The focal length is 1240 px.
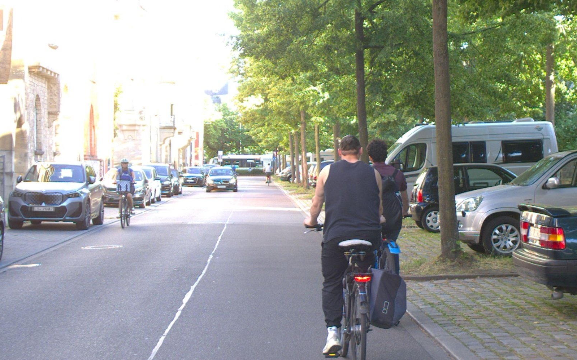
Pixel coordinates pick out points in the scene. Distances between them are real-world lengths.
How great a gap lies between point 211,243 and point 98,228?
581 cm

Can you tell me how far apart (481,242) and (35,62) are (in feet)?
87.6

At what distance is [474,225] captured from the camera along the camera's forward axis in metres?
19.1

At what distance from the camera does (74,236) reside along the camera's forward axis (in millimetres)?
26254

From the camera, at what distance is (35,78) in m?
42.1

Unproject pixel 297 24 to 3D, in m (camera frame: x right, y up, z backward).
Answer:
(0.21, 3.51, -28.14)

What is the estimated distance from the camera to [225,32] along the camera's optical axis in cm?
2809

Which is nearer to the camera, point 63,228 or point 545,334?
point 545,334

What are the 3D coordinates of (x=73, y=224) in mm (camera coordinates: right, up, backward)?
(-5319, -1100, -30562)

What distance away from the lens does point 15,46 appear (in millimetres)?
42848

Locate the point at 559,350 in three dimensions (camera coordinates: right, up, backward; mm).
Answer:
(2231, -1396, -10176)

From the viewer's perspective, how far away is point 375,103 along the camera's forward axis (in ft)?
96.0

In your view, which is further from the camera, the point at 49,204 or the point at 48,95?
the point at 48,95

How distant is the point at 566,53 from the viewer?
37924 mm

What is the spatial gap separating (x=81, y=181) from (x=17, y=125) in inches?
446

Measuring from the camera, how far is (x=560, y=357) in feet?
32.4

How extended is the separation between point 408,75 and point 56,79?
816 inches

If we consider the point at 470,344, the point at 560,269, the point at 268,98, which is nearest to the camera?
the point at 470,344

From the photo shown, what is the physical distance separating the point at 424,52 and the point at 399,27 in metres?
0.82

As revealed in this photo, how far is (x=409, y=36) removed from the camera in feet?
92.6

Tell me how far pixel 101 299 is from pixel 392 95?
15661 millimetres

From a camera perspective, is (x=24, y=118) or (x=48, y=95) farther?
(x=48, y=95)

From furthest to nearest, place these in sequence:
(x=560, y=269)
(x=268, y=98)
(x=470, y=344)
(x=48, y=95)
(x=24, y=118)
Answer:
(x=268, y=98) > (x=48, y=95) > (x=24, y=118) > (x=560, y=269) > (x=470, y=344)
